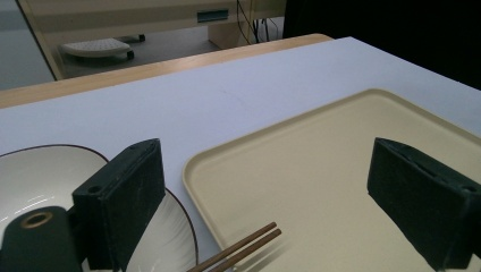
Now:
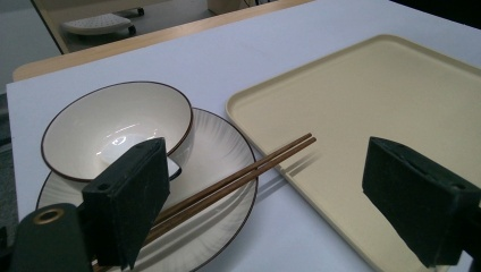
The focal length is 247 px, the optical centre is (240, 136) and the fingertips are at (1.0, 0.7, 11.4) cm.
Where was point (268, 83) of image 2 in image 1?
[239, 141]
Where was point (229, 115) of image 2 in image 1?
[185, 182]
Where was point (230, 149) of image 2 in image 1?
[174, 234]
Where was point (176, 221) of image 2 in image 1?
out of view
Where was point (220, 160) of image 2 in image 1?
[158, 249]
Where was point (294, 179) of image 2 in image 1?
out of view
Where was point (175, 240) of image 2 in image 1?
out of view
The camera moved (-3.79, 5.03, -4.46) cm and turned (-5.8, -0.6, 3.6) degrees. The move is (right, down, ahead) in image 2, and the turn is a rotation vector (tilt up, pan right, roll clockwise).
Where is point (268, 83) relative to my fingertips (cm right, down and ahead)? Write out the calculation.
Same point in image 1: (239, 141)
Lens distortion: small
With the camera's turn undone = (239, 141) rotated by (5.8, 0.6, -3.6) degrees = (241, 116)
Shift in y = 116 - 83 = 33 px
Pixels from centre = 116 - 136 = -20 px
Depth = (focal length * move down - pixels from centre * move ahead) / shift = (247 * 5.03 - (-20) * (-4.46)) / 33 = (1242.41 - 89.2) / 33 = 1153.21 / 33 = 34.9 cm
Right of the camera = (x - centre x) * depth / focal length = (268 - 240) * 34.9 / 247 = 4.0 cm
Down from the camera = (y - centre y) * depth / focal length = (83 - 136) * 34.9 / 247 = -7.5 cm
From the fingertips = (right, down, depth) - fingertips = (4.0, -7.5, 34.9) - (1.0, 0.7, 11.4) = (3.0, -8.2, 23.5) cm
Is that point where the fingertips would close? no
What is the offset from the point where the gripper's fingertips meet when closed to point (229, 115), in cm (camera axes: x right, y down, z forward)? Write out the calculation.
Same point in image 1: (185, 182)
Lens distortion: small
With the camera's turn undone = (185, 182) rotated by (5.8, 0.6, -3.6) degrees = (191, 160)
Shift in y = 160 - 115 = 45 px
Pixels from centre = 160 - 136 = 24 px
Depth = (focal length * move down - pixels from centre * move ahead) / shift = (247 * 5.03 - 24 * (-4.46)) / 45 = (1242.41 - (-107.04)) / 45 = 1349.45 / 45 = 30.0 cm
Right of the camera = (x - centre x) * depth / focal length = (229 - 240) * 30.0 / 247 = -1.3 cm
Down from the camera = (y - centre y) * depth / focal length = (115 - 136) * 30.0 / 247 = -2.6 cm
From the fingertips = (right, down, depth) - fingertips = (-1.3, -2.6, 30.0) - (1.0, 0.7, 11.4) = (-2.3, -3.3, 18.6) cm
Is that point where the fingertips would close? no
